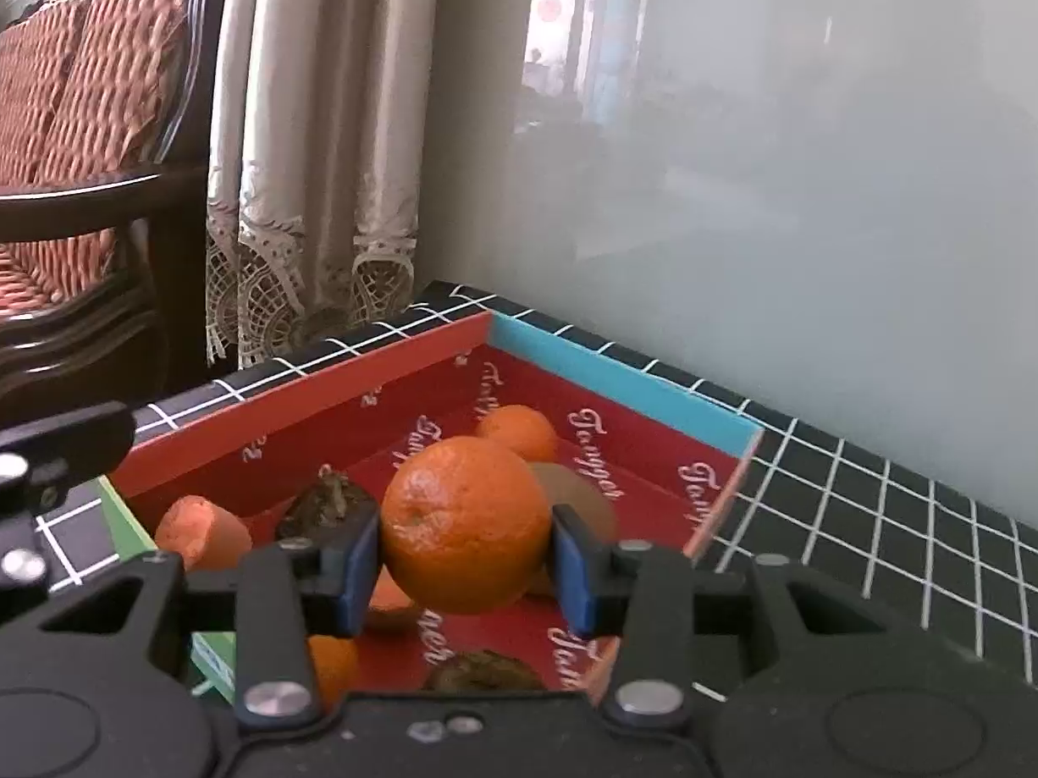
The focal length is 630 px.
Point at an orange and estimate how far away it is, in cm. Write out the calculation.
Location: (463, 506)
Edges: (465, 436), (465, 613)
Size in pixels = 613 − 436 = 177 px
True size ≈ 3.8 cm
Depth = focal length × true size ÷ size in pixels = 630 × 3.8 ÷ 177 = 13.5 cm
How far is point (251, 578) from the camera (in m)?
0.082
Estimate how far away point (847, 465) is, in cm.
37.0
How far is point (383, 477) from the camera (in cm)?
30.1
